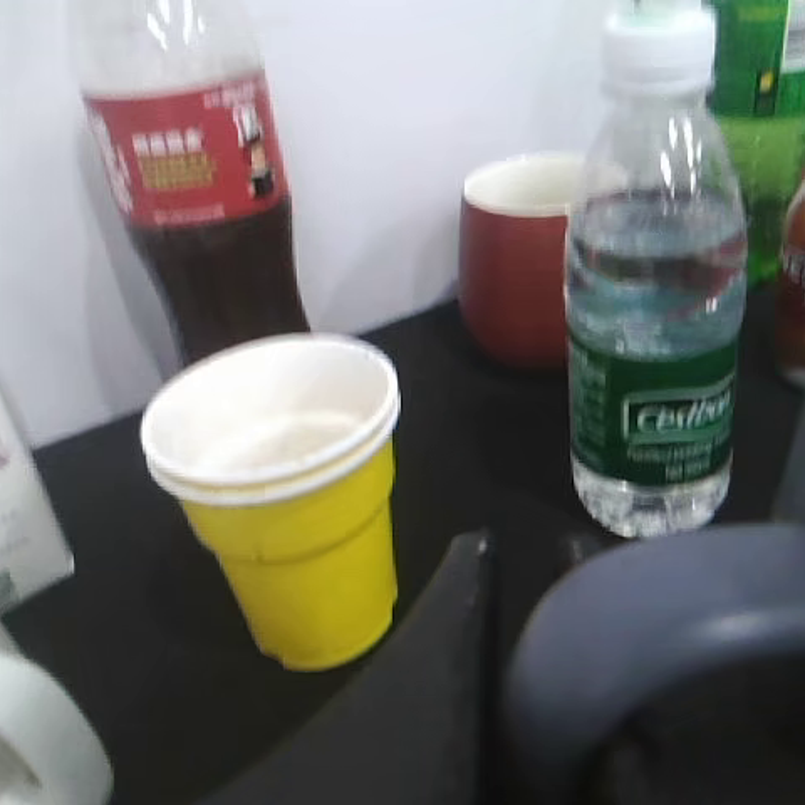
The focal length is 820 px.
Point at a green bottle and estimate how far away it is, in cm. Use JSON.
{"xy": [762, 101], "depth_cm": 40.2}
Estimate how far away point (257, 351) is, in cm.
26.0
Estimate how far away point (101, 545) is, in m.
0.306
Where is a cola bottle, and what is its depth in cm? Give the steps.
Position in the image: (168, 67)
Opposite edges: (110, 185), (279, 149)
Size in the image = √((279 − 110)² + (185 − 149)²) = 173 px
Physical size ≈ 5.7 cm
Distance = focal length × physical size ÷ size in the image = 820 × 5.7 ÷ 173 = 27.0 cm
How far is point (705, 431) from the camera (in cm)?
26.8
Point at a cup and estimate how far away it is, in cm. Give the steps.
Position in the image: (269, 440)
Opposite edges: (270, 337), (270, 654)
Size in the image = 654 − 337 = 317 px
Physical size ≈ 9.8 cm
Distance = focal length × physical size ÷ size in the image = 820 × 9.8 ÷ 317 = 25.4 cm
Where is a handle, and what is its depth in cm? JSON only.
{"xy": [20, 705], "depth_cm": 16.8}
